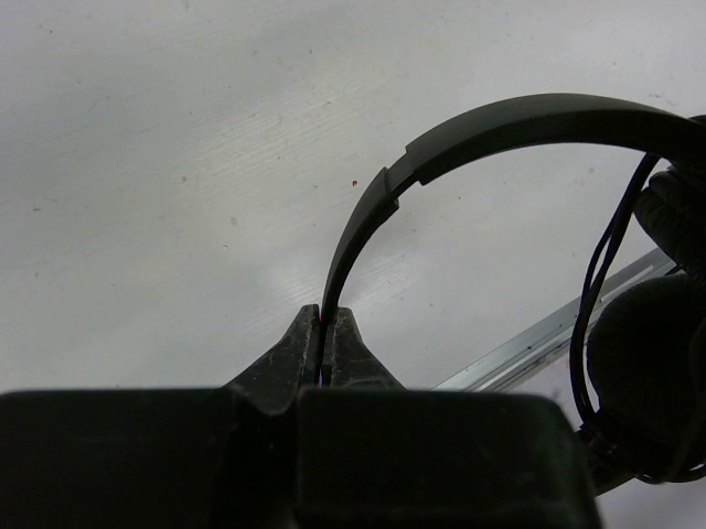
What is the distance between the camera and pixel (661, 181)?
[A] 122 mm [B] 1264 mm [C] 266 mm [D] 580 mm

A

Need to know the nearer one: pixel (554, 293) or pixel (107, 49).
[A] pixel (107, 49) [B] pixel (554, 293)

A

need distance pixel (527, 105) to pixel (661, 181)
[A] 13 mm [B] 54 mm [C] 34 mm [D] 21 mm

B

Of pixel (109, 224) and pixel (527, 105), which is a longer way from the camera?
[A] pixel (527, 105) [B] pixel (109, 224)

B

Under 670 mm from the camera, pixel (580, 64)?
[A] Yes [B] No

A

depth from camera for pixel (278, 255)
[A] 172 mm [B] 329 mm

B

What is the direct line distance between pixel (554, 293) and pixel (278, 255)?
[A] 491 mm [B] 263 mm

B

